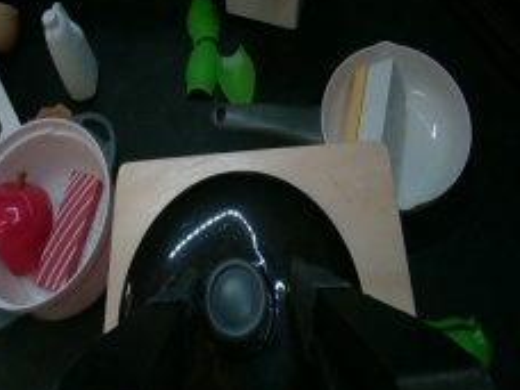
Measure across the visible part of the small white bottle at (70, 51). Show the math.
Real size ≈ 3.3 cm
Edges: (52, 60), (87, 43)
Apparent size = √((87 - 52)² + (60 - 43)²) = 39 px
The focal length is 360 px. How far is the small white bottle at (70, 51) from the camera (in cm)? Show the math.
Depth = focal length · real size / apparent size = 360 · 3.3 / 39 = 30.5 cm
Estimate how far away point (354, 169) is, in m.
0.19
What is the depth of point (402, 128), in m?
0.30
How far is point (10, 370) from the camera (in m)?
0.28
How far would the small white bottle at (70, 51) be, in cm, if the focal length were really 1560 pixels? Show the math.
Depth = focal length · real size / apparent size = 1560 · 3.3 / 39 = 132.0 cm
